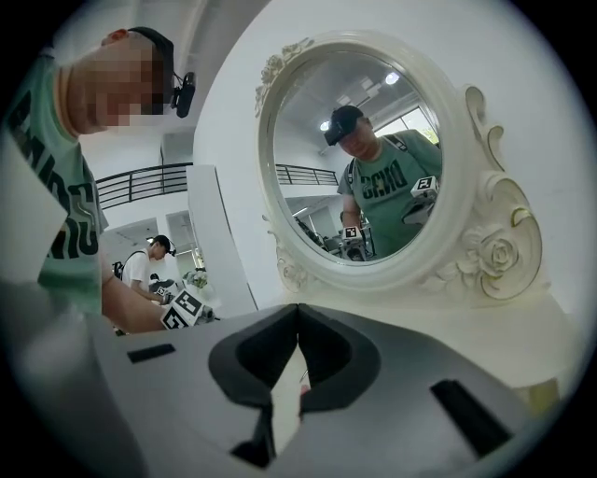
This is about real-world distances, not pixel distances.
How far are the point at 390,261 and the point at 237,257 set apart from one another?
3.452 feet

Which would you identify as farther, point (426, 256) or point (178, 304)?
point (178, 304)

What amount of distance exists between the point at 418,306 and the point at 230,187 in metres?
1.004

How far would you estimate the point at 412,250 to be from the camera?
193mm

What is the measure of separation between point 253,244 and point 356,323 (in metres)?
0.723

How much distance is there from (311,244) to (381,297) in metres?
0.239

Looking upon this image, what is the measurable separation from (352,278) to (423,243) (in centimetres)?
16.0

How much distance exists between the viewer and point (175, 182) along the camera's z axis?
252.7cm

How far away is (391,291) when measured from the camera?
0.235 m

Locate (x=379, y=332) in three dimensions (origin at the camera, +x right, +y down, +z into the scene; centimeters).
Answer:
(4.6, 5.4, 6.6)

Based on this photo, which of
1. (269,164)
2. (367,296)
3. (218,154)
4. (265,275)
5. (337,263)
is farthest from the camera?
(218,154)

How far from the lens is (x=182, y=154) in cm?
264.9

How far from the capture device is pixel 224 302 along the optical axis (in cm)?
92.3

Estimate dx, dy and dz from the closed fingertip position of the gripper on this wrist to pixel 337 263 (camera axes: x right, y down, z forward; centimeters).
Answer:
(10.2, 1.2, 23.9)

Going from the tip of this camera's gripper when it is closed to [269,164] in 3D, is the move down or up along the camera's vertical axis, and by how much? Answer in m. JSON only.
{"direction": "up", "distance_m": 0.311}

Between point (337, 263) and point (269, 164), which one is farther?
point (269, 164)

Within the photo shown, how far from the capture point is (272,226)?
477mm

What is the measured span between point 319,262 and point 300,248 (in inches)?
2.87

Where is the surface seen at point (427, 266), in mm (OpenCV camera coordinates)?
(203, 45, 176)

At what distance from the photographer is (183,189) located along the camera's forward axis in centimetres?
262.1

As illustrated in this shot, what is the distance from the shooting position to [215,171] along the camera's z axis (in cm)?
105.8

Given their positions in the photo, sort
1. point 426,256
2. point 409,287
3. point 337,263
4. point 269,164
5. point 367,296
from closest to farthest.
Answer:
point 426,256
point 409,287
point 367,296
point 337,263
point 269,164

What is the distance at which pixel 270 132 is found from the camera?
0.415m

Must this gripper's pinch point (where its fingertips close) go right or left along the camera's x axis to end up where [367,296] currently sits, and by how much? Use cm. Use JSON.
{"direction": "right", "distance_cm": 15.6}

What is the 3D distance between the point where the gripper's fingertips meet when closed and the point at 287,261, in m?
0.369

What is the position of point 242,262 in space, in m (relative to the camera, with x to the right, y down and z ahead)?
(-0.447, 0.191, 1.041)
